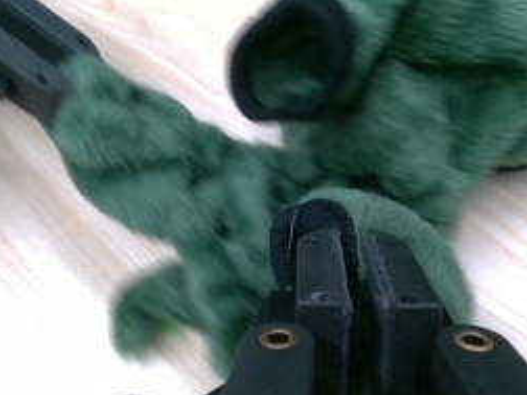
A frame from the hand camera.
- If a printed copy of the photo were rotated by 180 degrees once, where would the fuzzy green cloth at (421, 82) be, right or left?
= left
- From the camera's own point of view, is the fuzzy green cloth at (421, 82) toward its right or left?
= right
